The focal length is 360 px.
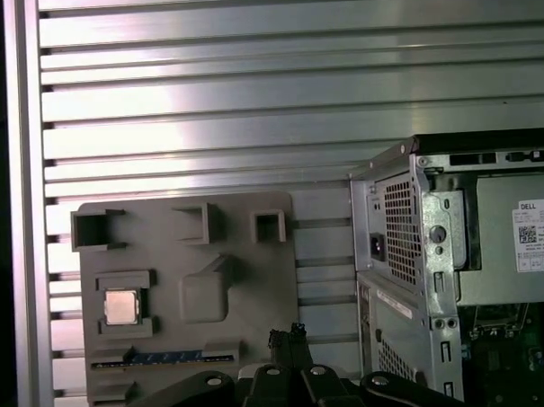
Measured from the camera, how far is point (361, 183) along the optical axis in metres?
0.360

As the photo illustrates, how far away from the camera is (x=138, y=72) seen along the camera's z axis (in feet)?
1.227

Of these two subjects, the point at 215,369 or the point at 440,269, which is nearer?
the point at 440,269

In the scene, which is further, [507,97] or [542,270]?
[507,97]

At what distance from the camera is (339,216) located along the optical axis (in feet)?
1.212

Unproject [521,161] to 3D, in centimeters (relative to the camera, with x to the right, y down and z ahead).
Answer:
(14.3, -2.4, 20.3)

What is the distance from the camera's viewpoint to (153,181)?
370mm

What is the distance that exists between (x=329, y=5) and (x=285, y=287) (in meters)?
0.301

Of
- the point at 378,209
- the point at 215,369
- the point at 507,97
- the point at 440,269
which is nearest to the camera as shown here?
the point at 440,269

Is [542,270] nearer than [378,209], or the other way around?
[542,270]

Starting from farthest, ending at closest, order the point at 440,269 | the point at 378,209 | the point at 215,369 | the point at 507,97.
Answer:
1. the point at 507,97
2. the point at 215,369
3. the point at 378,209
4. the point at 440,269

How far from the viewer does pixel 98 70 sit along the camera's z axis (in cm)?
37.4

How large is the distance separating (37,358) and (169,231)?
0.641 feet

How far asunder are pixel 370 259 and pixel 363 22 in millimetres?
249

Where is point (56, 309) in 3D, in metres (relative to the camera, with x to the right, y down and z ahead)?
(-0.225, 0.111, 0.364)

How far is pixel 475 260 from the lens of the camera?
202 millimetres

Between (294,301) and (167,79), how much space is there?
0.267 meters

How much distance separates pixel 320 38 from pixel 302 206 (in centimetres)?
18.0

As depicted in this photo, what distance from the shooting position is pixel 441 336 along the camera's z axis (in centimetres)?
19.4

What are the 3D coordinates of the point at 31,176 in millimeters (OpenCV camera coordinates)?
(-253, -28, 368)

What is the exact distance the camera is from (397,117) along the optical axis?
1.230 feet

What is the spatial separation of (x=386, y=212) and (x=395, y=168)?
5.6 cm

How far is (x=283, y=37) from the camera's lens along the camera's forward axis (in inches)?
14.85
